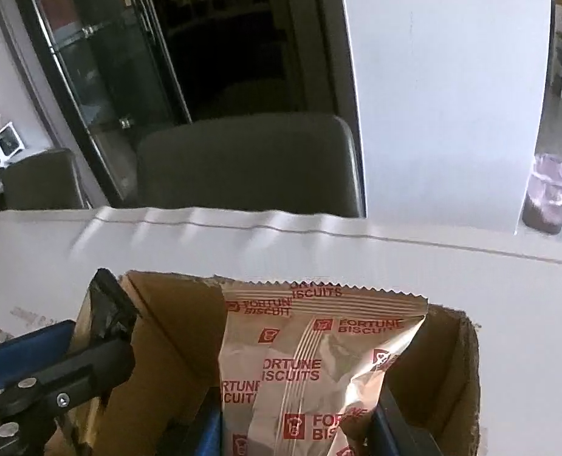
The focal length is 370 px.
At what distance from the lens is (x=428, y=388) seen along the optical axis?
22.3 cm

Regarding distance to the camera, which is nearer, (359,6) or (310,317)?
(310,317)

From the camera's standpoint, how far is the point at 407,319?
0.342 feet

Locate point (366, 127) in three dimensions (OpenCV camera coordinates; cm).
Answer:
(27.5, -33.9, 119.4)

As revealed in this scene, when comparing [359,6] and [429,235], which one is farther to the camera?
[359,6]

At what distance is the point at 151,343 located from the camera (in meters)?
0.28

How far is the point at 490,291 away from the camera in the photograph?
34.9cm

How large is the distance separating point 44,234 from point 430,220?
1249 millimetres

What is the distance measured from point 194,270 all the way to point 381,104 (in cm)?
89.9

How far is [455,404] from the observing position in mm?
169

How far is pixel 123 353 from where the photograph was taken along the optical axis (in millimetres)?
132

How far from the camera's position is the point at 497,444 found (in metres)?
0.23

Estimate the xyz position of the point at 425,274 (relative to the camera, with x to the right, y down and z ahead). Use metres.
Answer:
(0.159, 0.047, 0.388)

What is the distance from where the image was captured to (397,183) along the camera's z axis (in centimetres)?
129.4

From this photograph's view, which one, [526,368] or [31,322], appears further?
[31,322]

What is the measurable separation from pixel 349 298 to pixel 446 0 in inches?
42.04

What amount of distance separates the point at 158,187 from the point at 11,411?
21.78 inches
